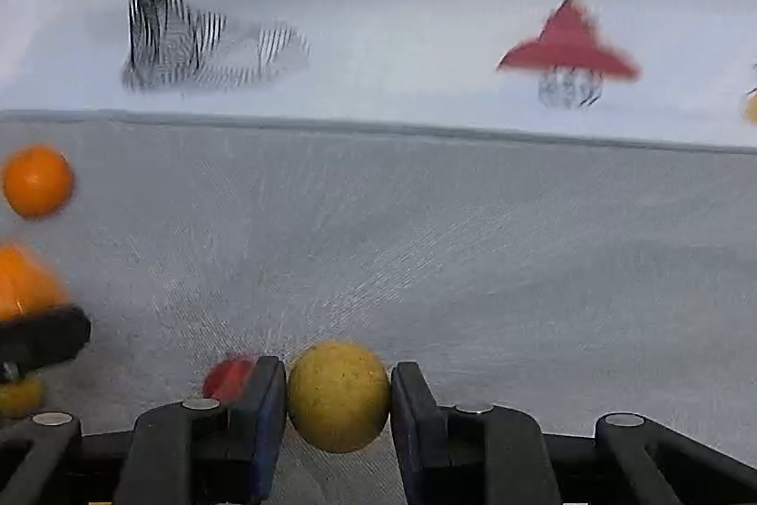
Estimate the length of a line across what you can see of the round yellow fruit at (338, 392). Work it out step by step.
True size ≈ 2.3 cm
Edge pixels: (338, 341), (338, 453)
Size in the image = 453 − 341 = 112 px
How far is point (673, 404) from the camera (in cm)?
23.0
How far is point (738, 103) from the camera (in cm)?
33.8
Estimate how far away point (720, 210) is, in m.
0.288
